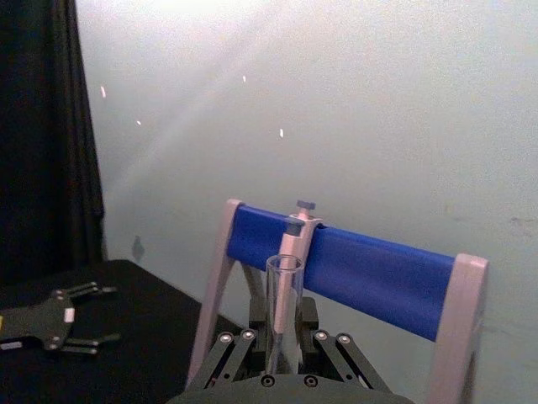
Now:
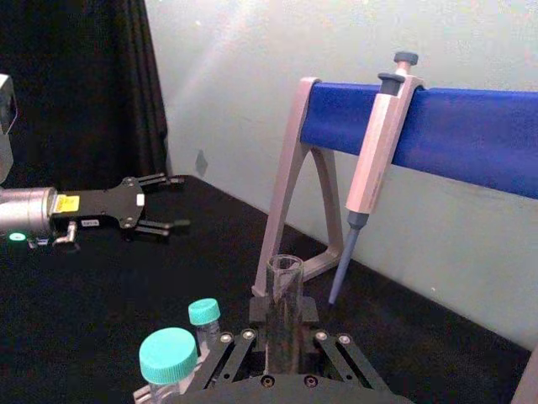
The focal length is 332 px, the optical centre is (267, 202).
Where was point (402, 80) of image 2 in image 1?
[302, 224]
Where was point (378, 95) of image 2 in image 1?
[285, 234]
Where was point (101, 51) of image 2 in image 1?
[38, 139]
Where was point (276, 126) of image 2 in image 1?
[210, 223]
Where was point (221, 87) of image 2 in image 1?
[159, 181]
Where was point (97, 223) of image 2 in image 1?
[19, 345]
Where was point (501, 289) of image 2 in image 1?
[404, 383]
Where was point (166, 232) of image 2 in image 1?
[95, 350]
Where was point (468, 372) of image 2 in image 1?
out of view
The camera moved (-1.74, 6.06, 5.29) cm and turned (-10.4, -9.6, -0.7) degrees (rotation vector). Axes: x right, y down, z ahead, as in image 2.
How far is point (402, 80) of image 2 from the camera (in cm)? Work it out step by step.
Match in image 1: (302, 224)
Lens distortion: small
With the camera's turn undone = (302, 224) rotated by (10.4, 9.6, 0.7) degrees = (360, 164)
Disparity in y = 164 - 80 = 84 px
Pixels from centre = 164 - 202 = -38 px
Depth = (focal length * move down - pixels from centre * move ahead) / disparity = (332 * 6.06 - (-38) * 5.29) / 84 = (2011.92 - (-201.02)) / 84 = 2212.94 / 84 = 26.3 cm
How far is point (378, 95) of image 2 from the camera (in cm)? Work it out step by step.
Match in image 1: (285, 234)
Lens distortion: small
With the camera's turn undone = (285, 234) rotated by (10.4, 9.6, 0.7) degrees = (342, 174)
Disparity in y = 174 - 95 = 79 px
Pixels from centre = 174 - 202 = -28 px
Depth = (focal length * move down - pixels from centre * move ahead) / disparity = (332 * 6.06 - (-28) * 5.29) / 79 = (2011.92 - (-148.12)) / 79 = 2160.04 / 79 = 27.3 cm
